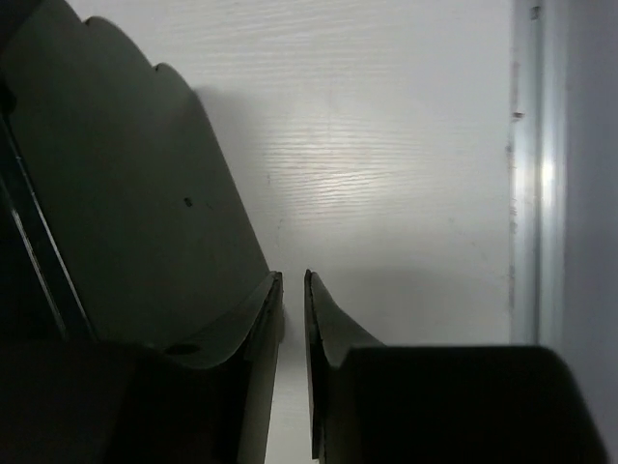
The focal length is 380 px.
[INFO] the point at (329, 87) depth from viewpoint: 266 millimetres
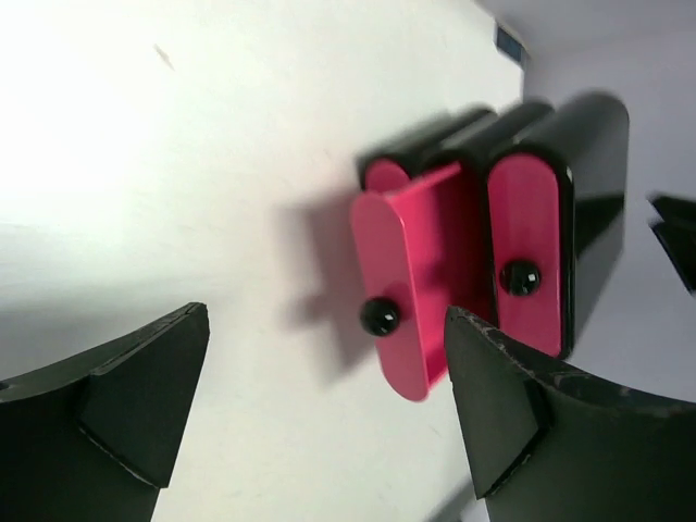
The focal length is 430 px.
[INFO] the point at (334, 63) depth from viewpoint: 361 millimetres
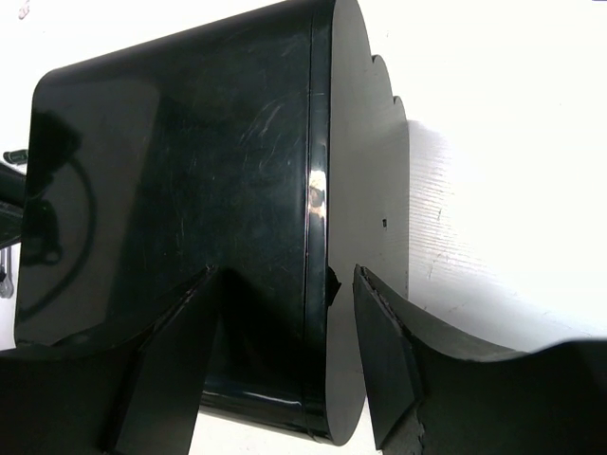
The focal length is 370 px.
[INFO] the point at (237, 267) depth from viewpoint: 145 millimetres
